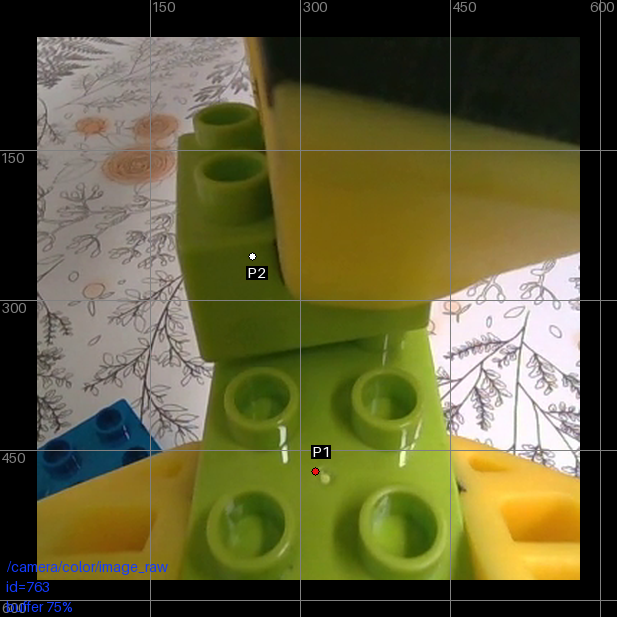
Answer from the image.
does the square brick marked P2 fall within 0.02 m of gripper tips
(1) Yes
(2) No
2
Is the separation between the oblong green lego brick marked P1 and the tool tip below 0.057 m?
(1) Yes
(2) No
1
